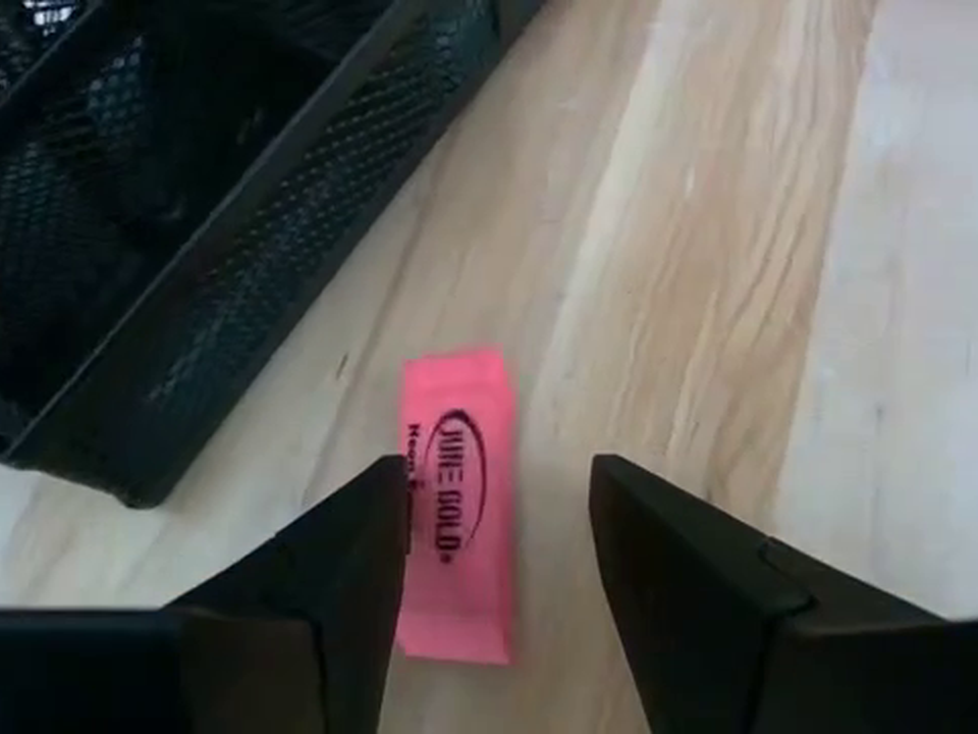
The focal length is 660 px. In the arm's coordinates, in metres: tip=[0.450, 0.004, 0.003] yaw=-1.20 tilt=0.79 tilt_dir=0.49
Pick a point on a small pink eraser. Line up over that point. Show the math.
Small pink eraser: at (459, 500)
Spot straight below the gripper: (504, 488)
Offset right in the image ~ -0.007 m
Offset up in the image ~ -0.002 m
Image right, in the arm's axes = (cos(yaw), sin(yaw)) = (cos(-1.20), sin(-1.20)) = (0.362, -0.932)
Image up, in the arm's axes = (-sin(yaw), cos(yaw)) = (0.932, 0.362)
Move = offset right * image right + offset up * image up = -0.007 * (0.362, -0.932) + (-0.002) * (0.932, 0.362) = (-0.004, 0.006) m
Target = tip + move = (0.450, 0.004) + (-0.004, 0.006) = (0.446, 0.010) m
Distance to move = sqrt((-0.004)**2 + 0.006**2) = 0.007 m
Lined up before the move (within 0.02 m)? 0.007 < 0.02, so yes
